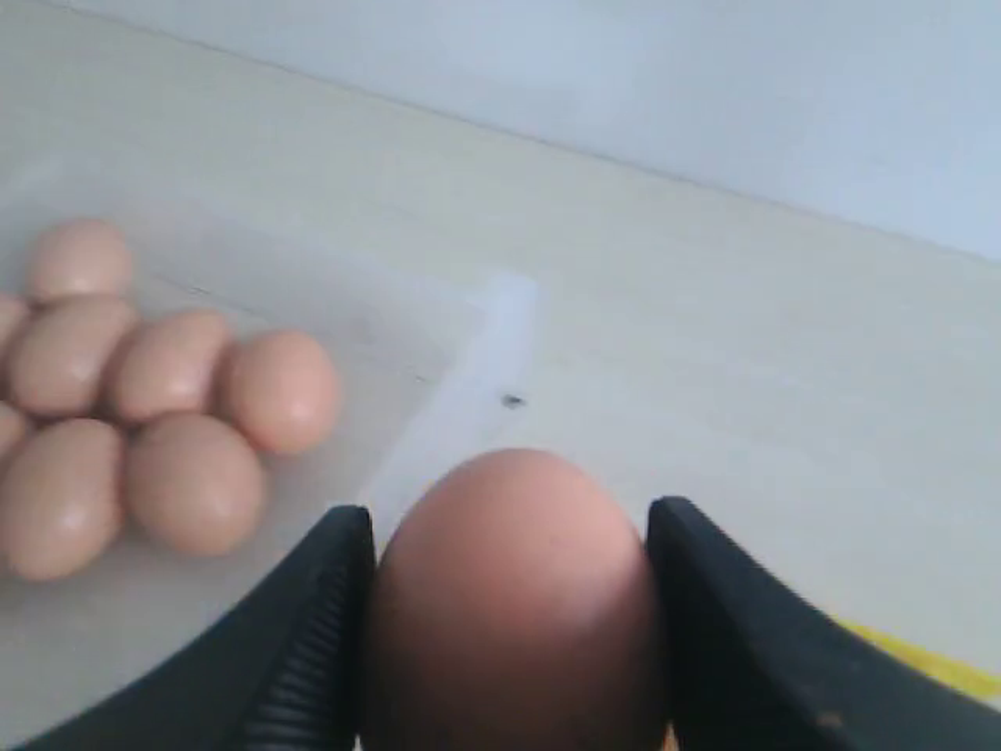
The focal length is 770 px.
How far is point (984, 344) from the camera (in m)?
0.38
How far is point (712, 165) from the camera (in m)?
0.44
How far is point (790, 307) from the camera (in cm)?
39.3
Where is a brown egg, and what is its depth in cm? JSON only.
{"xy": [516, 625], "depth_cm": 9.0}
